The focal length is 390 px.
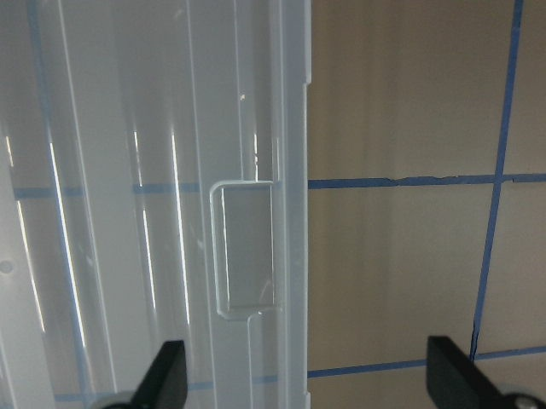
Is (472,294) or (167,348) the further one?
(472,294)

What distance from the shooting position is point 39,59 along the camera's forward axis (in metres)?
0.36

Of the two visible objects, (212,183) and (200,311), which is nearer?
(212,183)

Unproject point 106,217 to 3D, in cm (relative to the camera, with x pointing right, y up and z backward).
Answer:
(-17.5, -1.6, -40.1)

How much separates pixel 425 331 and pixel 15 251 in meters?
0.48

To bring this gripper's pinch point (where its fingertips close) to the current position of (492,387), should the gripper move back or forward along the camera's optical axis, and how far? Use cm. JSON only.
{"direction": "back", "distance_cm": 4.7}

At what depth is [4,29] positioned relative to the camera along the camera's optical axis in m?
0.35

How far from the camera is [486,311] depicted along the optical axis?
505 mm

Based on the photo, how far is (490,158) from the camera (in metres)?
0.45

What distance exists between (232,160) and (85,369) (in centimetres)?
28.8

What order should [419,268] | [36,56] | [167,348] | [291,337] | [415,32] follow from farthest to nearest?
[419,268], [415,32], [36,56], [291,337], [167,348]

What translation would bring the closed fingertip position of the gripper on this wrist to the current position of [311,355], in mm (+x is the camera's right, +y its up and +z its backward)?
(30, -128, -322)

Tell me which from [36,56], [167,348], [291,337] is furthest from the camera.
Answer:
[36,56]

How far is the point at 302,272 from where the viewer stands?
0.24m

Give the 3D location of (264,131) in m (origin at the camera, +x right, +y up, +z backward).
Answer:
(-0.015, 0.072, -0.404)

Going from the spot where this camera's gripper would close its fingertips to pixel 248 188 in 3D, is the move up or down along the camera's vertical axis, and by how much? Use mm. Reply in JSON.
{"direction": "up", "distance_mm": 74}

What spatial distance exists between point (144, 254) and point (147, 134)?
0.13 meters

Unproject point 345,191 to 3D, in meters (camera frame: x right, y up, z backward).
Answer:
(0.074, 0.012, -0.434)

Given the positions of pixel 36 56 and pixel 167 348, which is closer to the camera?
pixel 167 348

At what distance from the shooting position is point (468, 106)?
431mm

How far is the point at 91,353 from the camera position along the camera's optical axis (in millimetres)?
437

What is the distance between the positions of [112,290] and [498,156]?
0.46 metres

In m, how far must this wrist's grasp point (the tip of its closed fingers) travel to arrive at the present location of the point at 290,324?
0.10

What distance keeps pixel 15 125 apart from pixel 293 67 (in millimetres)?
298

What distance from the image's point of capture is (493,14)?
409 mm

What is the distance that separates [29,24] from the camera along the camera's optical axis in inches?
13.71

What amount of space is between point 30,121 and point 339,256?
34.3 centimetres
